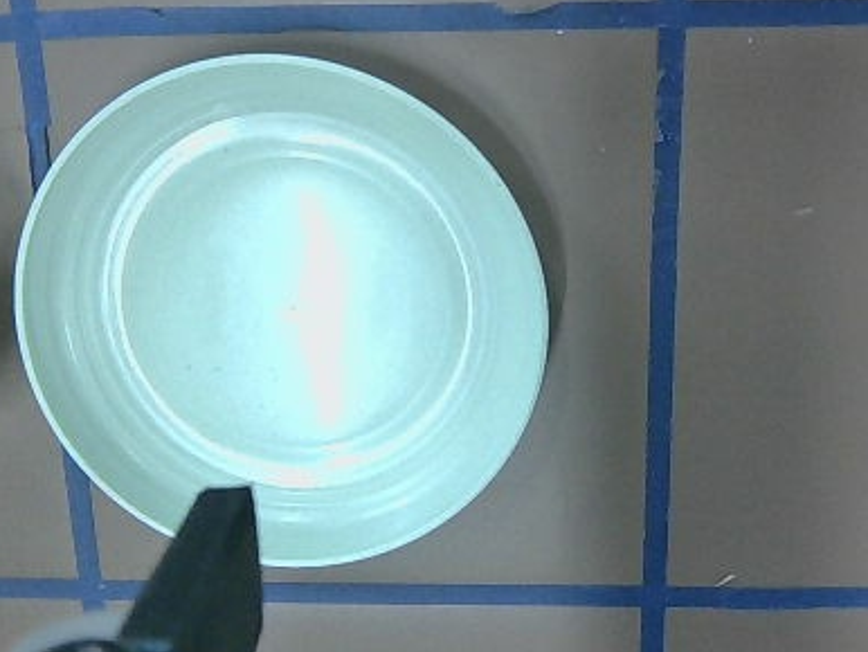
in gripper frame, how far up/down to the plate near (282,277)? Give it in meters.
Down by 0.022 m
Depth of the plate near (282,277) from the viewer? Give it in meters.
0.407 m
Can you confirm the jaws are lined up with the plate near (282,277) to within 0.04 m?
No
